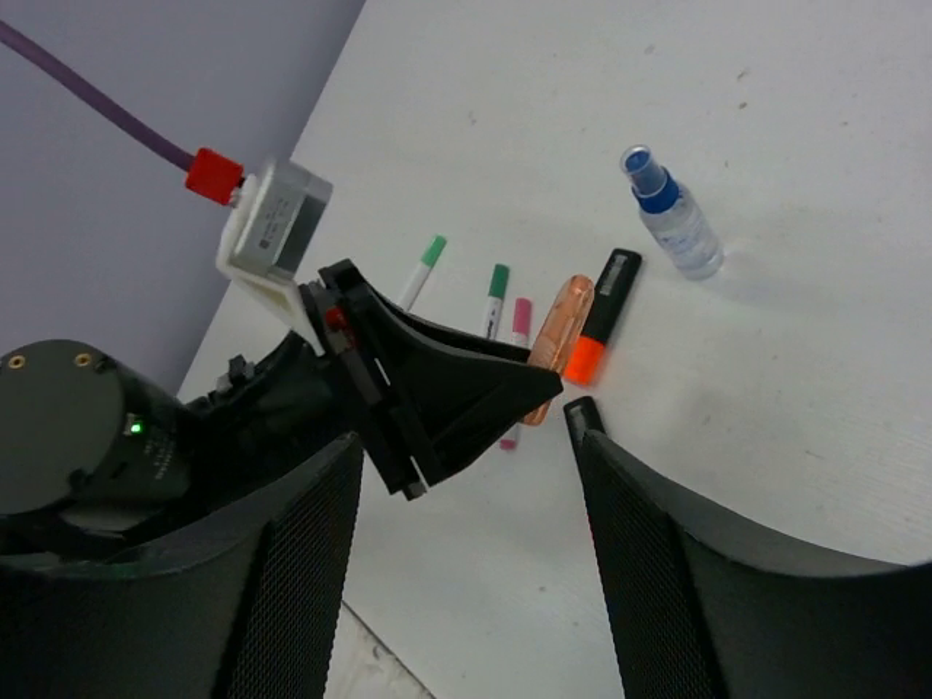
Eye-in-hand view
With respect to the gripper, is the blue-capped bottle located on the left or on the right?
Right.
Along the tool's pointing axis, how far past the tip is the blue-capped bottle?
18.9 centimeters.
